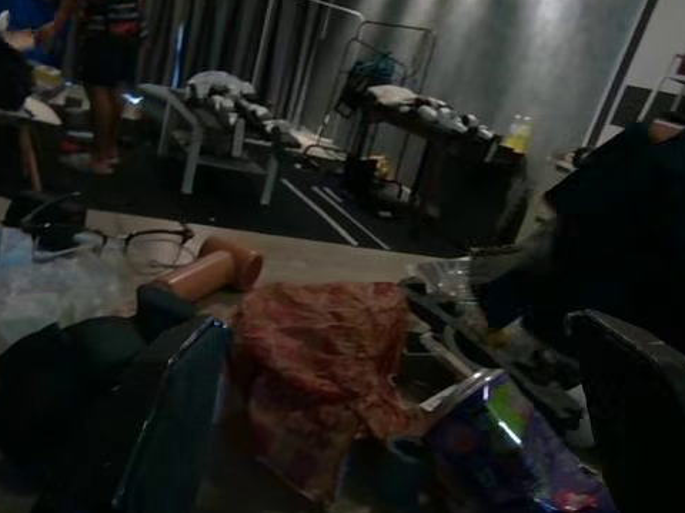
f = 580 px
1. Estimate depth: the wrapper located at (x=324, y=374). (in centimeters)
32.8 cm
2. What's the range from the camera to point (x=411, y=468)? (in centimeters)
32.8 cm
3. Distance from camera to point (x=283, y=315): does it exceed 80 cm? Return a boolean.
false
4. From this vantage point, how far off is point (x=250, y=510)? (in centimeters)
29.1 cm
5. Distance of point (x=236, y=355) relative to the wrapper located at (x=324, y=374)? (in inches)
2.0 in
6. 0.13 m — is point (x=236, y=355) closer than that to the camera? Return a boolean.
false
